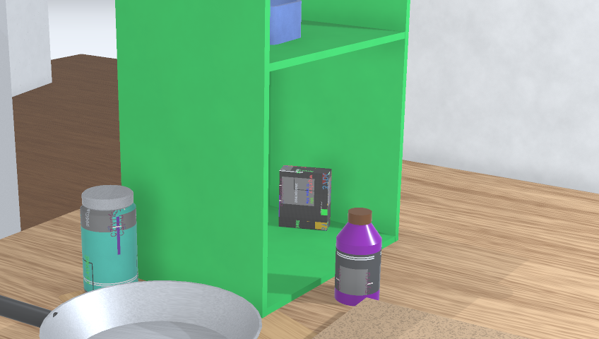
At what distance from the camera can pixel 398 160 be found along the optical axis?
1420mm

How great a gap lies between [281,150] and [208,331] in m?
0.455

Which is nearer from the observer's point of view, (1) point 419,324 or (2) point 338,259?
(1) point 419,324

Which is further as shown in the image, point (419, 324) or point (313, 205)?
point (313, 205)

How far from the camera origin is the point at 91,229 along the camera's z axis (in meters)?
1.207

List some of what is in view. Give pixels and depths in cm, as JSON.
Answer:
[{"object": "jar", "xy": [108, 236], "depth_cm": 120.7}, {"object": "bottle", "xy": [357, 259], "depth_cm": 121.7}]

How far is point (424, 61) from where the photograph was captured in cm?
181.4

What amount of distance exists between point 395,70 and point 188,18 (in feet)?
1.172

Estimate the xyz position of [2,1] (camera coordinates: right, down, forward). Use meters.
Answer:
(-0.914, -0.518, 3.018)

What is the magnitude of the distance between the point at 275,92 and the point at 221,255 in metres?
0.387

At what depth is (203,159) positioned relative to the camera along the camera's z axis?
1192 mm

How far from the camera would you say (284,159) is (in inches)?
60.61

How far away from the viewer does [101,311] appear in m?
1.150

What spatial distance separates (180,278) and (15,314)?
0.768 ft

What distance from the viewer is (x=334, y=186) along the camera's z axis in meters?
1.496

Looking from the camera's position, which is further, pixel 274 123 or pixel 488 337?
pixel 274 123

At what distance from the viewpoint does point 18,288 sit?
49.93 inches

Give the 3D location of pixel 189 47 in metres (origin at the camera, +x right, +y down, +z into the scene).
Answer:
(-0.130, -0.145, 1.164)
